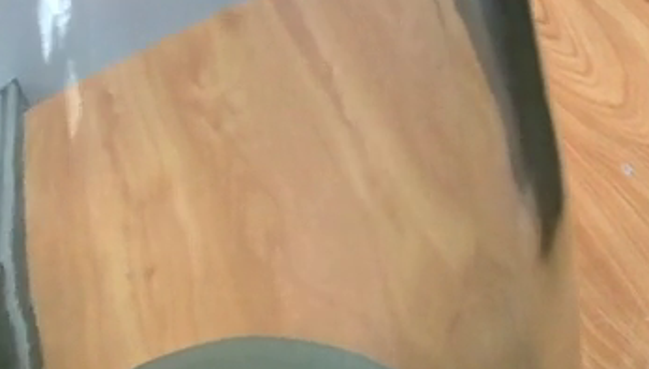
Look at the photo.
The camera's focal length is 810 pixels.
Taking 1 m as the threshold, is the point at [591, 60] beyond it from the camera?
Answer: no
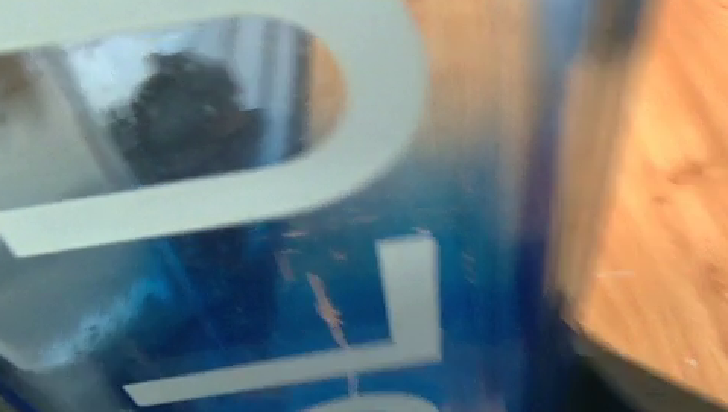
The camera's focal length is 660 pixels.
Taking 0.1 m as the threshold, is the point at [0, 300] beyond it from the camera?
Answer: no
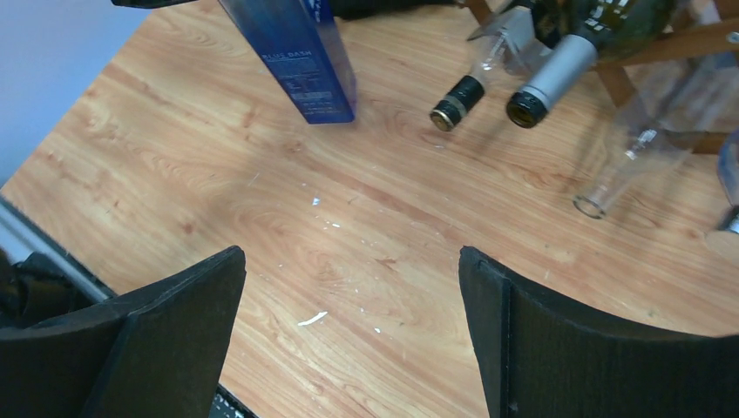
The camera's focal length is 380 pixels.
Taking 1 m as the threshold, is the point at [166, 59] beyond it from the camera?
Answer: no
